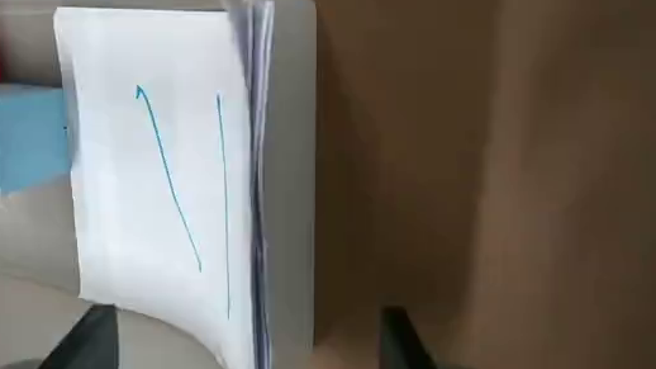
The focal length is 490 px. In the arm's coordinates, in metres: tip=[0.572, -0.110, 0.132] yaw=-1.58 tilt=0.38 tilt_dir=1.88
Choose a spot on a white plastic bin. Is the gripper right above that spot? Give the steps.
White plastic bin: pixel (288, 165)
Going straight down, the gripper lands at: (350, 193)
Gap right in the picture ≈ -0.017 m
Gap up in the picture ≈ 0.029 m
Picture right, in the arm's axes = (cos(yaw), sin(yaw)) = (cos(-1.58), sin(-1.58)) = (-0.009, -1.000)
Picture up, in the arm's axes = (-sin(yaw), cos(yaw)) = (1.000, -0.009)
Move = gap right × picture right + gap up × picture up = -0.017 × (-0.009, -1.000) + 0.029 × (1.000, -0.009) = (0.029, 0.017) m
Target = tip + move = (0.572, -0.110) + (0.029, 0.017) = (0.601, -0.093) m
Length of the move = √(0.029² + 0.017²) = 0.034 m
Lined up (within 0.02 m)? 0.034 ≥ 0.02, so no
